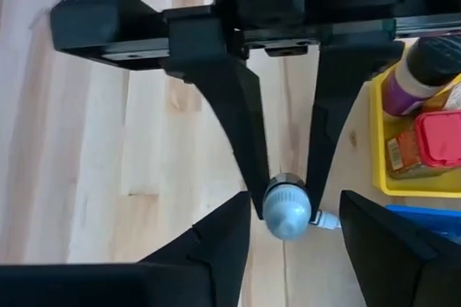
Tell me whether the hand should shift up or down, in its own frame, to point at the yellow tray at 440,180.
Down
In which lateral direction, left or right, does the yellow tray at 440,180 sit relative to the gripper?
Right
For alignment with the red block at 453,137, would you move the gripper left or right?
Right
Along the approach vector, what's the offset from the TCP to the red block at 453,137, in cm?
Approximately 13.2 cm
